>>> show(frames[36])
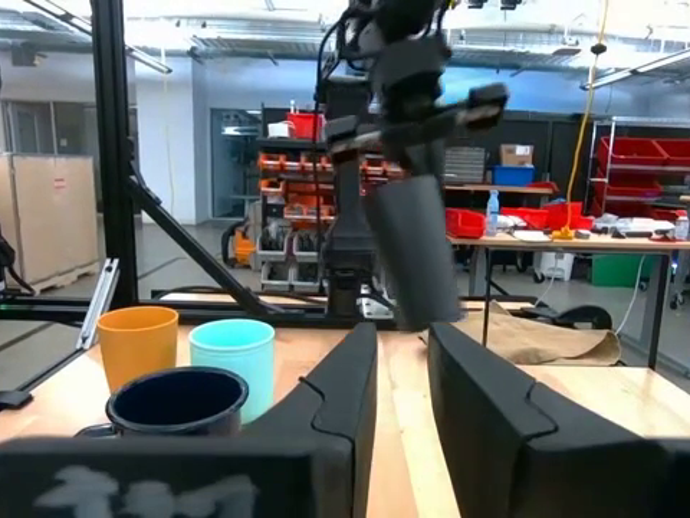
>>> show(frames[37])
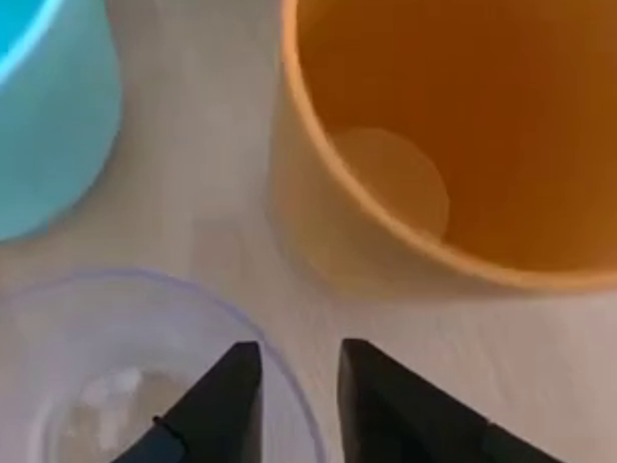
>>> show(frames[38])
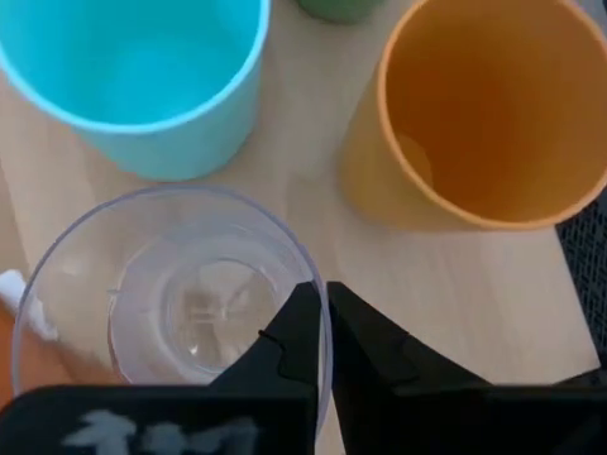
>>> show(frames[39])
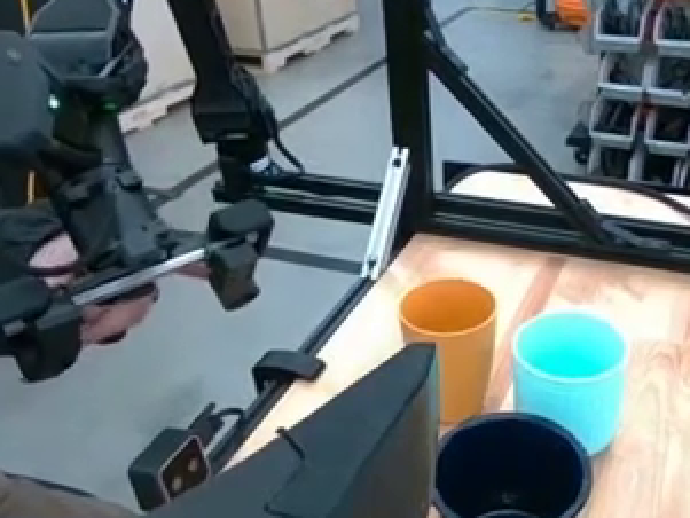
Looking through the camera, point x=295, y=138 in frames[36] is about 231 centimeters away.
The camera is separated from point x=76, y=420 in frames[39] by 202 centimeters.
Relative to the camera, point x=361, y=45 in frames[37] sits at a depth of 16 centimeters.
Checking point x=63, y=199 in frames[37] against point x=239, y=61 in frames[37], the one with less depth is point x=63, y=199 in frames[37].
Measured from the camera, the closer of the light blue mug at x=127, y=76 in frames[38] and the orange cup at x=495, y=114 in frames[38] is the orange cup.
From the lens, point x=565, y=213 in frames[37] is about 14 centimeters away.
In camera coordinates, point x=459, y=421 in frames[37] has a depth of 8 centimeters.
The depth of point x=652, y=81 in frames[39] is 215 centimeters.
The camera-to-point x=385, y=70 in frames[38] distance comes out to 12 centimeters.
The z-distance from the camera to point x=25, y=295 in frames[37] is 22 centimeters.
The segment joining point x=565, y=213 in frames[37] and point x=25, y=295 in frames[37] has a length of 18 centimeters.
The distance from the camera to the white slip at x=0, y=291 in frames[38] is 23 centimeters.
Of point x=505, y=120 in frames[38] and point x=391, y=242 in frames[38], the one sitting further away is point x=391, y=242 in frames[38].
